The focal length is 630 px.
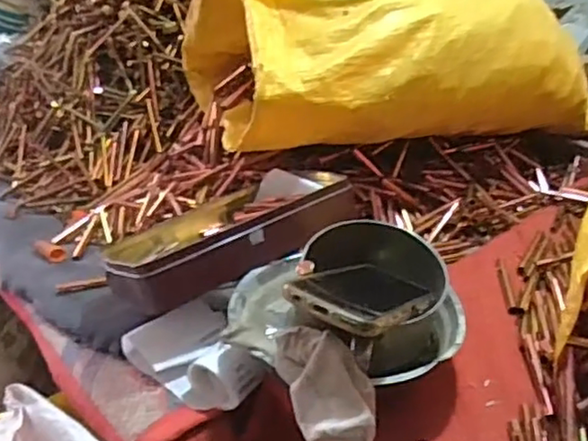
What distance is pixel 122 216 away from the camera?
876 millimetres

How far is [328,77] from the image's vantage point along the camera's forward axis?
2.343 ft

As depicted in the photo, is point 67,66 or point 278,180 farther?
point 67,66

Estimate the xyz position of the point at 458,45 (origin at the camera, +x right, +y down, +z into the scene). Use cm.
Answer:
(19.9, -21.2, 75.5)

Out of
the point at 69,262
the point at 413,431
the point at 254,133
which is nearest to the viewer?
the point at 413,431

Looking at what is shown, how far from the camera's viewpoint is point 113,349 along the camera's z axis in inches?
25.81

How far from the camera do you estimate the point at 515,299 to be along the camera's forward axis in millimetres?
645

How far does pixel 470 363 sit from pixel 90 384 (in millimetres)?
368

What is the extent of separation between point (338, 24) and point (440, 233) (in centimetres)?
28.8

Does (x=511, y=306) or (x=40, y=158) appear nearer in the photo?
(x=511, y=306)

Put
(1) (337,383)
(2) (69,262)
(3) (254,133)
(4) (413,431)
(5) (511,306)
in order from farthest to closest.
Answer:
(2) (69,262), (3) (254,133), (5) (511,306), (4) (413,431), (1) (337,383)

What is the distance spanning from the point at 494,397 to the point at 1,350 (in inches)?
29.48

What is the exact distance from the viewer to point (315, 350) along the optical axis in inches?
18.87

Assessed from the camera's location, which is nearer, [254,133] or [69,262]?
[254,133]

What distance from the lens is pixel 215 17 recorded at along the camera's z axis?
35.78 inches

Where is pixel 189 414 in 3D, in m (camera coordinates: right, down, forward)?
(-0.092, 0.172, 0.570)

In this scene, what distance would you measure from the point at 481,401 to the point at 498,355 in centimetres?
6.1

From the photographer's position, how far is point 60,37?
110.9 cm

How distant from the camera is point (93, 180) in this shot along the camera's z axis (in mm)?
957

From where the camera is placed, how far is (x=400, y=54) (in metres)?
0.739

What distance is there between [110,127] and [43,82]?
0.567 ft

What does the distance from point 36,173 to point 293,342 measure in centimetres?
68.7

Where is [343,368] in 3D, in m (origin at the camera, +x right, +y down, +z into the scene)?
(0.036, 0.109, 0.466)
